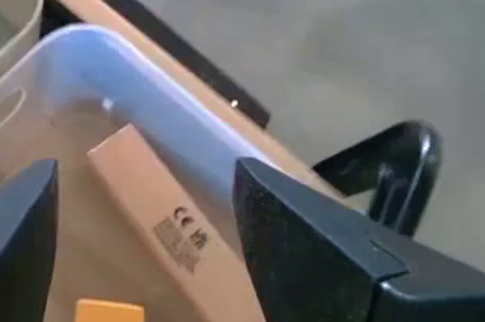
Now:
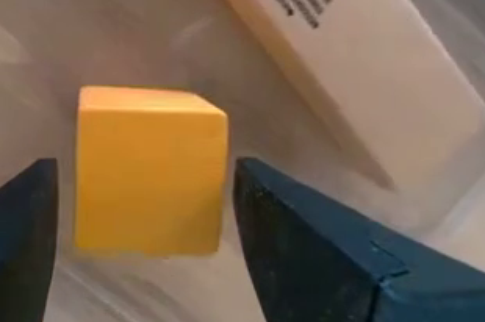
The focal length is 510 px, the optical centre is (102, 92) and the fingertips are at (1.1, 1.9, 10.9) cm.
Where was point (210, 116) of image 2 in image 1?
[135, 310]
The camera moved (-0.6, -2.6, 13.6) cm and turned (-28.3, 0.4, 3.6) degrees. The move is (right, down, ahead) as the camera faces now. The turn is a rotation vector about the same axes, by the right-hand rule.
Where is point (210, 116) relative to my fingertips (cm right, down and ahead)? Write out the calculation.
In image 1: (135, 310)
Lens distortion: small
With the camera's turn undone = (135, 310) rotated by (28.3, -0.4, -3.6) degrees = (134, 44)
Parallax in x = 134 - 210 = -76 px
Pixels from centre = 134 - 102 = 32 px
Depth = (focal length * move right - pixels from centre * move ahead) / parallax = (510 * (-0.6) - 32 * 13.6) / (-76) = (-306 - 435.2) / (-76) = -741.2 / (-76) = 9.8 cm
Right of the camera = (x - centre x) * depth / focal length = (210 - 102) * 9.8 / 510 = 2.1 cm
Down from the camera = (y - centre y) * depth / focal length = (116 - 92) * 9.8 / 510 = 0.5 cm
Offset = (right, down, depth) - fingertips = (2.1, 0.5, 9.8) - (1.1, 1.9, 10.9) = (1.0, -1.4, -1.1) cm
Would the fingertips close on that exact spot? maybe
